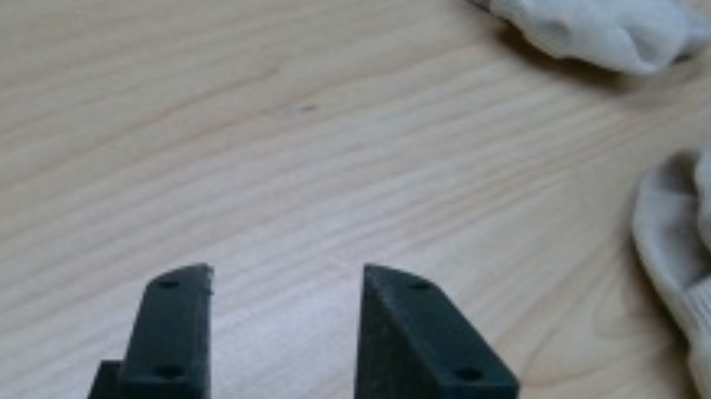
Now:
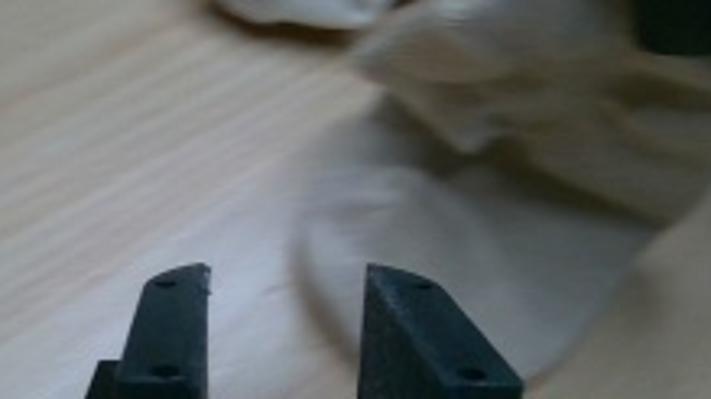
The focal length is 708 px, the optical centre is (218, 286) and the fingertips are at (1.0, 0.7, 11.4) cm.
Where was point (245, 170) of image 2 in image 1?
[540, 178]
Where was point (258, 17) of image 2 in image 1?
[556, 50]
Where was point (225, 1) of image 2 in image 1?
[530, 31]
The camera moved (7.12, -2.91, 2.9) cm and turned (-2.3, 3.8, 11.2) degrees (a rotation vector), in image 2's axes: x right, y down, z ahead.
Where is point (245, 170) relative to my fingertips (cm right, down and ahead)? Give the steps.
Same point in image 1: (540, 178)
Lens distortion: small
With the camera's turn undone = (540, 178) rotated by (2.3, -3.8, -11.2) degrees = (459, 97)
Disparity in x = 459 - 245 = 214 px
Pixels from centre = 459 - 218 = 241 px
Depth = (focal length * move right - pixels from centre * move ahead) / disparity = (708 * 7.12 - 241 * 2.9) / 214 = (5040.96 - 698.9) / 214 = 4342.06 / 214 = 20.3 cm
Right of the camera = (x - centre x) * depth / focal length = (245 - 218) * 20.3 / 708 = 0.8 cm
Down from the camera = (y - centre y) * depth / focal length = (170 - 286) * 20.3 / 708 = -3.3 cm
Offset = (right, down, depth) - fingertips = (0.8, -3.3, 20.3) - (1.0, 0.7, 11.4) = (-0.2, -4.0, 8.9) cm
Between the fingers? no
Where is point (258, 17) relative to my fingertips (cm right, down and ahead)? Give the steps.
Same point in image 1: (556, 50)
Lens distortion: small
With the camera's turn undone = (556, 50) rotated by (2.3, -3.8, -11.2) degrees = (451, -31)
Disparity in x = 451 - 258 = 193 px
Pixels from centre = 451 - 218 = 233 px
Depth = (focal length * move right - pixels from centre * move ahead) / disparity = (708 * 7.12 - 233 * 2.9) / 193 = (5040.96 - 675.7) / 193 = 4365.26 / 193 = 22.6 cm
Right of the camera = (x - centre x) * depth / focal length = (258 - 218) * 22.6 / 708 = 1.3 cm
Down from the camera = (y - centre y) * depth / focal length = (17 - 286) * 22.6 / 708 = -8.6 cm
Offset = (right, down, depth) - fingertips = (1.3, -8.6, 22.6) - (1.0, 0.7, 11.4) = (0.3, -9.3, 11.2) cm
Between the fingers? no
